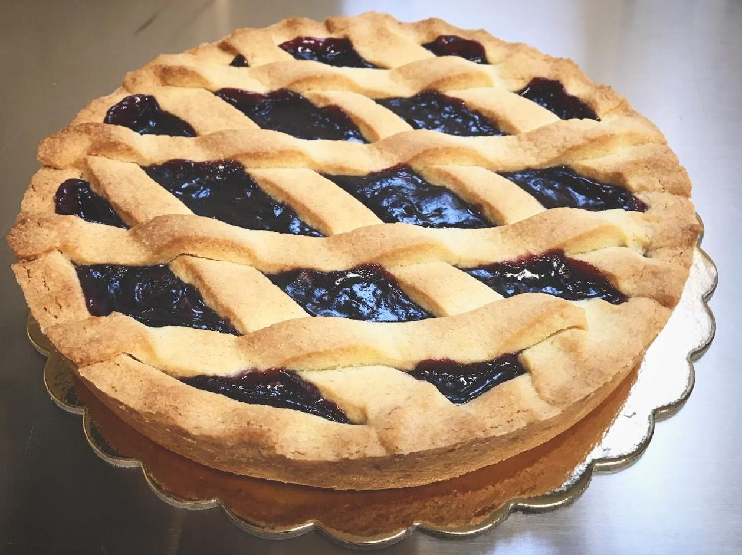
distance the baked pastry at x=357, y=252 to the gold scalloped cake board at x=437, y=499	9.8 cm
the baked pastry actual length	26.0 cm
